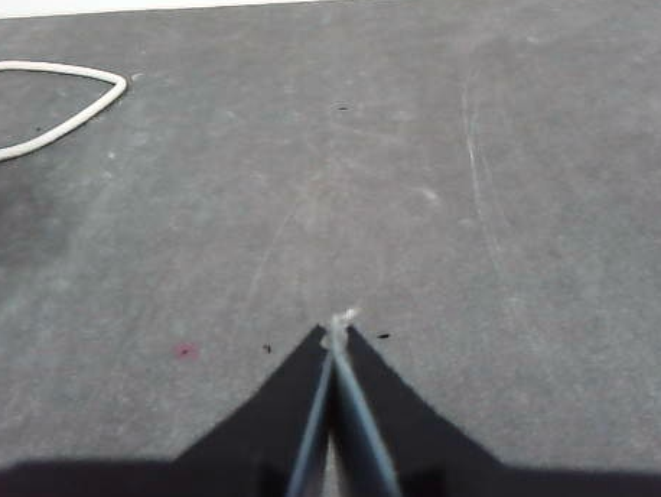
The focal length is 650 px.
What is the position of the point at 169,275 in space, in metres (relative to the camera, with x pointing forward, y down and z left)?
(0.336, 0.014, 0.082)

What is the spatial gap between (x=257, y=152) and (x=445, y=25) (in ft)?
0.969

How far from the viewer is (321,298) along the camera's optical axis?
1.042ft

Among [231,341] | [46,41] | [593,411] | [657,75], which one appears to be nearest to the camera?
[593,411]

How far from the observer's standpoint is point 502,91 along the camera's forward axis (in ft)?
1.643

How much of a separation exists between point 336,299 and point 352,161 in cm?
13.6

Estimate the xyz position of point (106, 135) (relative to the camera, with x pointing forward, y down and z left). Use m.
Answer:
(0.465, -0.081, 0.160)

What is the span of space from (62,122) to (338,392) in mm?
436

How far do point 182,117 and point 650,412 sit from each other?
1.194 ft

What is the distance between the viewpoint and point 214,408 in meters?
0.268

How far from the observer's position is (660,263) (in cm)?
32.9

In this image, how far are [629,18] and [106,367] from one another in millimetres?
588

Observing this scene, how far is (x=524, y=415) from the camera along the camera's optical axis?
259 millimetres

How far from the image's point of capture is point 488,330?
0.296 meters

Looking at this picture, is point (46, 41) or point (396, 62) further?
point (46, 41)

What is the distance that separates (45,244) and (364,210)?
6.99 inches

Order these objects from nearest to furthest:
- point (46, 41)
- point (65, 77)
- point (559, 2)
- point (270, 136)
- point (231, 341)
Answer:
point (231, 341), point (270, 136), point (65, 77), point (46, 41), point (559, 2)

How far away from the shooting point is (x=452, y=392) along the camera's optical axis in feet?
0.883

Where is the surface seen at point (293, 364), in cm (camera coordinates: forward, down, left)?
(11.0, 1.9, 0.6)

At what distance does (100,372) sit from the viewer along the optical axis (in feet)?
0.935

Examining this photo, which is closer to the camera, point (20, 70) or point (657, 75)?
point (657, 75)

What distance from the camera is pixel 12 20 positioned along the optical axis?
0.681m

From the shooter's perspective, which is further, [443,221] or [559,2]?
[559,2]
